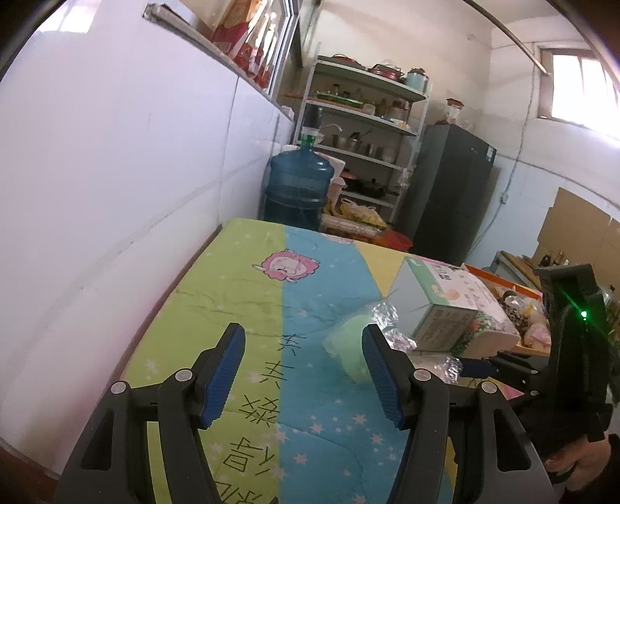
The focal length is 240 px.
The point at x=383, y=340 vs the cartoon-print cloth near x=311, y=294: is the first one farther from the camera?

no

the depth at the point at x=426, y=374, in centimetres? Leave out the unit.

7.4

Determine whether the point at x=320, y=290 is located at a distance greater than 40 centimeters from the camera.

no

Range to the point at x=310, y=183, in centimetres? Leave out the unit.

92.2

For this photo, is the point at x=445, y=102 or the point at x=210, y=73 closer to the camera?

point at x=210, y=73

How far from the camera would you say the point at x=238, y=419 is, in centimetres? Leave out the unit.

13.6

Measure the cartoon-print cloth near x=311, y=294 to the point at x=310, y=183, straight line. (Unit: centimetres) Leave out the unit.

73.9

